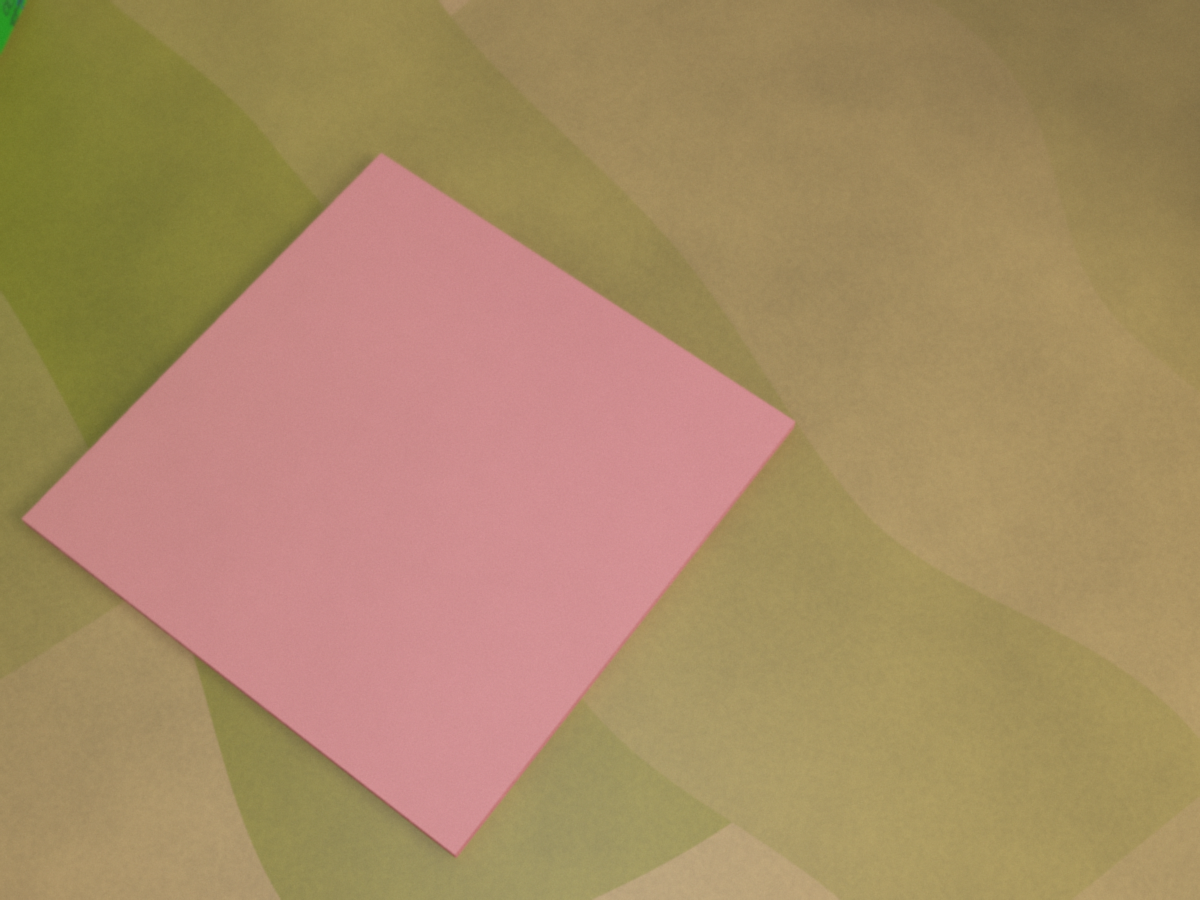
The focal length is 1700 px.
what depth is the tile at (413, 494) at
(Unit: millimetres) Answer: 249 mm
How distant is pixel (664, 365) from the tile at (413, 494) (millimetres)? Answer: 43 mm
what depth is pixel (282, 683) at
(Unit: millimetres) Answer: 236 mm
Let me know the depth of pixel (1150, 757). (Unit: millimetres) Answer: 235 mm
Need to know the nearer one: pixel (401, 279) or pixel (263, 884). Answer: pixel (263, 884)
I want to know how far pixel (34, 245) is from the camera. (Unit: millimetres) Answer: 270 mm
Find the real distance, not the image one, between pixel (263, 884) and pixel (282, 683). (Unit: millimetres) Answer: 27 mm
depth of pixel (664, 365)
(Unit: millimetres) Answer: 259 mm
